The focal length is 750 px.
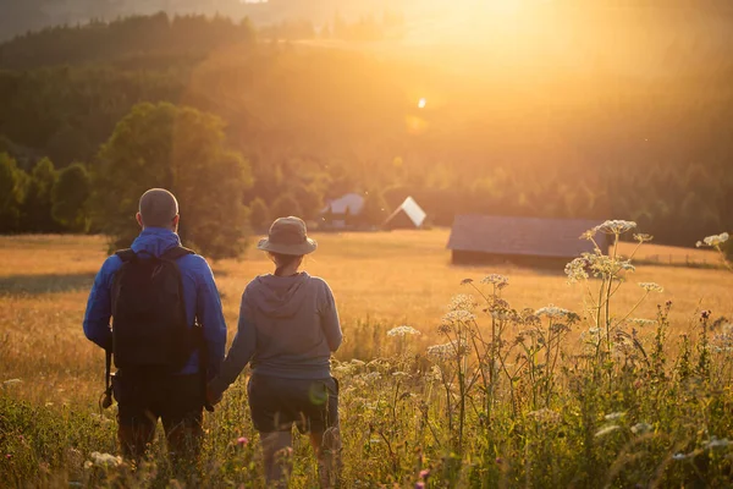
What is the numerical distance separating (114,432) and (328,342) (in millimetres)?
2465

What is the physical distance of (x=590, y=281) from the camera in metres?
42.0

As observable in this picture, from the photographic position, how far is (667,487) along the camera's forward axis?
14.3ft

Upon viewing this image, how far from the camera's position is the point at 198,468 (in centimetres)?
505

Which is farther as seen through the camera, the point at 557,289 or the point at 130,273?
the point at 557,289

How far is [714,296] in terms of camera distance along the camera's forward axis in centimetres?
3303

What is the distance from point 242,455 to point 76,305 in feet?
76.0

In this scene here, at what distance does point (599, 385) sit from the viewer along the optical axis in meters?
4.82

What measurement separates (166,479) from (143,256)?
58.0 inches

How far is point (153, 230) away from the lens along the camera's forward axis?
5172 millimetres

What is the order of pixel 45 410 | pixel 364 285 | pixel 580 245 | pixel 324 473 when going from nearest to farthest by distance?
pixel 324 473 → pixel 45 410 → pixel 364 285 → pixel 580 245

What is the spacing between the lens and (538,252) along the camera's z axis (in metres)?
61.0

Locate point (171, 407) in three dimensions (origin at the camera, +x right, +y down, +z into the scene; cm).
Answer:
(-134, 112, 515)

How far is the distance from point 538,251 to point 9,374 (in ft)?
175

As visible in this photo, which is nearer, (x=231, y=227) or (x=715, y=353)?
(x=715, y=353)

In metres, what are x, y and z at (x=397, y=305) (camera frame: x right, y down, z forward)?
(1.17, 2.26, 28.05)

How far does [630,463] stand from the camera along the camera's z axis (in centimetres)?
425

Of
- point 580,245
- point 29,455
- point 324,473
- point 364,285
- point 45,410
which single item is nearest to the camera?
point 324,473

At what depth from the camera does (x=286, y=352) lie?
16.4 feet

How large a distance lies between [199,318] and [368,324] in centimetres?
1096

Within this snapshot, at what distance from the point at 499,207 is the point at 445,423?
71662 mm

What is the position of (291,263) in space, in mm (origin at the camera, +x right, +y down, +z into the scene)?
(-510, 129, 5086)
